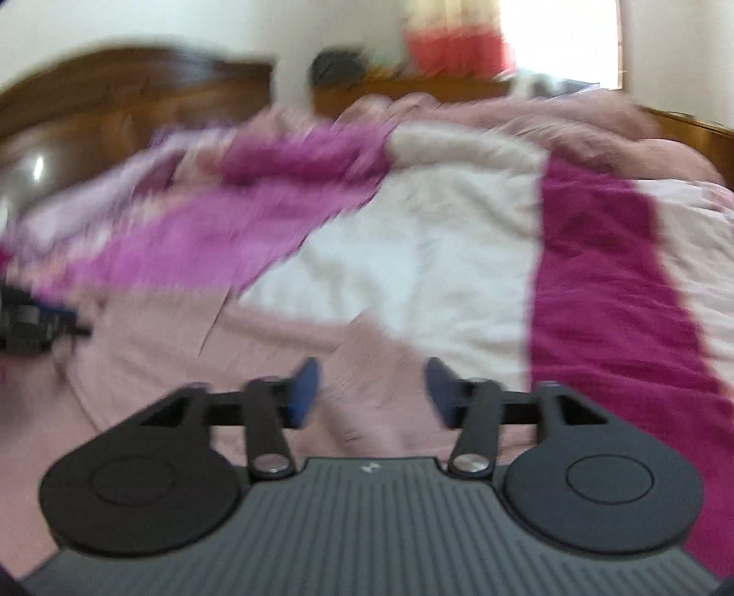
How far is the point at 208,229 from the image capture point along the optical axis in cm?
50.5

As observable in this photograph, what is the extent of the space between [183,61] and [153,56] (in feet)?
0.598

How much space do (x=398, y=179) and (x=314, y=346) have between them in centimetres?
40.6

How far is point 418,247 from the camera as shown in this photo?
15.76 inches

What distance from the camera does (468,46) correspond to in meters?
1.872

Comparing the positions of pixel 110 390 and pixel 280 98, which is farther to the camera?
pixel 280 98

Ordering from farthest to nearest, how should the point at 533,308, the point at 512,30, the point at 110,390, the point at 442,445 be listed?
the point at 512,30 > the point at 533,308 > the point at 110,390 > the point at 442,445

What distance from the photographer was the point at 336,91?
2.209 metres

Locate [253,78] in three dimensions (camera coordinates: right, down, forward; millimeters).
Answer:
(-705, -1200, 1669)

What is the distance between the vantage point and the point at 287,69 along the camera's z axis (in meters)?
1.995

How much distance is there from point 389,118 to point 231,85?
44.31 inches

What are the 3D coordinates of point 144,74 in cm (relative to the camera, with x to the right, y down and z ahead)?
(-101.2, -92.4, 105.0)

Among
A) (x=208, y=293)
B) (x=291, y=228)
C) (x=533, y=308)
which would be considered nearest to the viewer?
(x=533, y=308)

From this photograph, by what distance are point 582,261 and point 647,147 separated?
1.745 feet

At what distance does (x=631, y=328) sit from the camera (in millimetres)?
228

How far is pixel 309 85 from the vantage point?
225.7 centimetres

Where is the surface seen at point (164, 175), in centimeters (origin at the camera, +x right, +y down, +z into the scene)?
(-57.6, -29.3, 78.5)

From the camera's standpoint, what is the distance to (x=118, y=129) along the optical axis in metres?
0.962

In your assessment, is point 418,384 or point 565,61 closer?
point 418,384

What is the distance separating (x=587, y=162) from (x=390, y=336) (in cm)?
54.4

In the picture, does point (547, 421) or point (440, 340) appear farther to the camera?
point (440, 340)

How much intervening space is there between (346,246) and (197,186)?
56.6 cm

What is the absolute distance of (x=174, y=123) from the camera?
1.212 m
